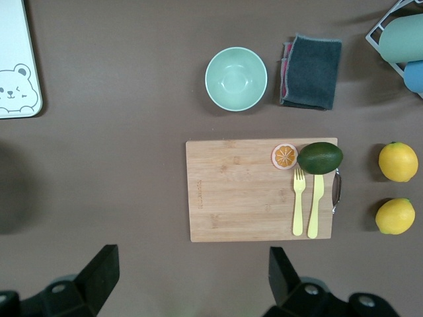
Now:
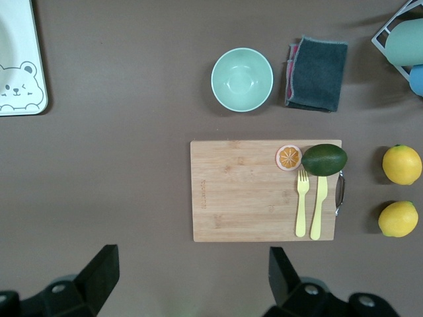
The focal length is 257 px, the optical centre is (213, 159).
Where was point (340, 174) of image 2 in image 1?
[336, 172]
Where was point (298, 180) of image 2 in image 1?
[294, 179]
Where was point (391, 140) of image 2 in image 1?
[387, 137]
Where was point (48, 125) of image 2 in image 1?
[43, 128]
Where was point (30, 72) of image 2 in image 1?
[24, 74]
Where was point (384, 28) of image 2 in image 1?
[378, 25]
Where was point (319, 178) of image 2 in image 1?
[315, 177]
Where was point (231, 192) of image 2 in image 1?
[228, 192]
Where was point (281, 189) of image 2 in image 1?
[278, 188]
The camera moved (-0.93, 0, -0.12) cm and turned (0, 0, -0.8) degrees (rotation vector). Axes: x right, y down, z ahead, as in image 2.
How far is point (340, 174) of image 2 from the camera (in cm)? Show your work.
In image 1: (336, 172)
Lens distortion: small
Without the rotation = (336, 172) rotated by (0, 0, 0.8) degrees = (336, 174)
Disparity in x = 336 - 340 = -4 px, too small to triangulate
Estimated depth ≈ 57.2 cm
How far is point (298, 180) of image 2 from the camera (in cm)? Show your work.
In image 1: (294, 179)
Lens distortion: small
Without the rotation = (294, 179) rotated by (0, 0, 0.8) degrees = (294, 180)
Disparity in x = 294 - 298 = -4 px, too small to triangulate
Estimated depth ≈ 56.1 cm
